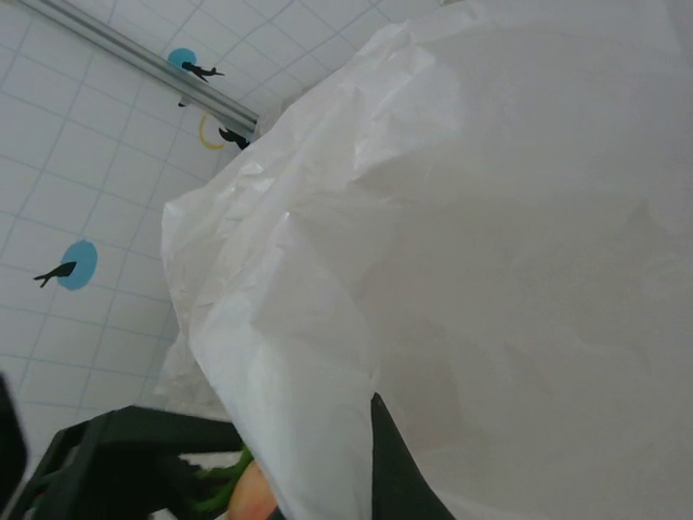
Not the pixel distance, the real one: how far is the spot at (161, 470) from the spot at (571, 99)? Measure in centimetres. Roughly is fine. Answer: It comes to 29 centimetres.
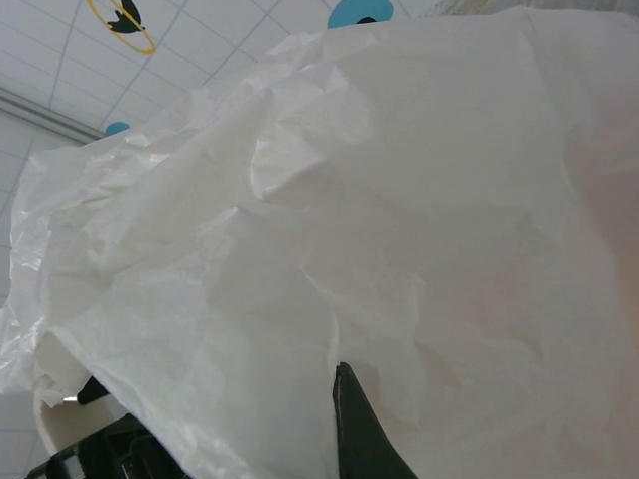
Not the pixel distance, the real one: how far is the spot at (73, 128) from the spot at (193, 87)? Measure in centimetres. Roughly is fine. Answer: It comes to 30 centimetres.
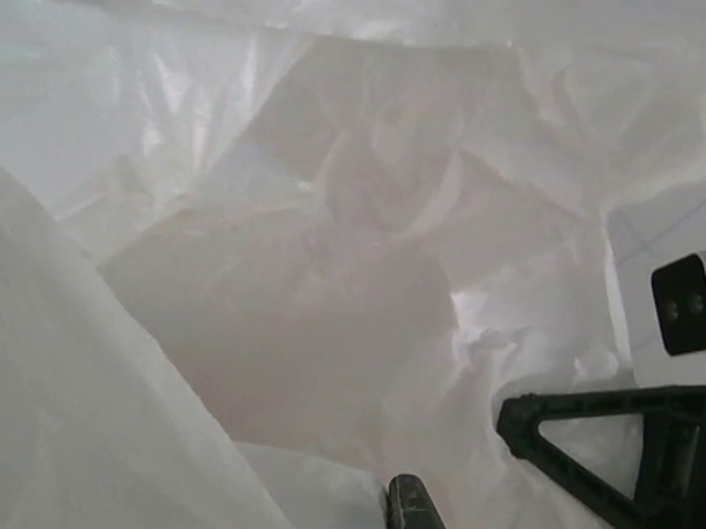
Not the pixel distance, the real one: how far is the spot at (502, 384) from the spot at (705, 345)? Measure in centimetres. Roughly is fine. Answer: It comes to 9 centimetres.
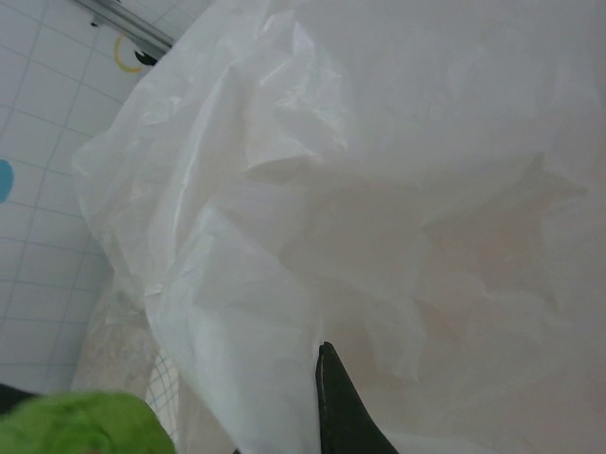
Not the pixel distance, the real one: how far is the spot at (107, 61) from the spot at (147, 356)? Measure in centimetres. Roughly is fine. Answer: It comes to 58 centimetres.
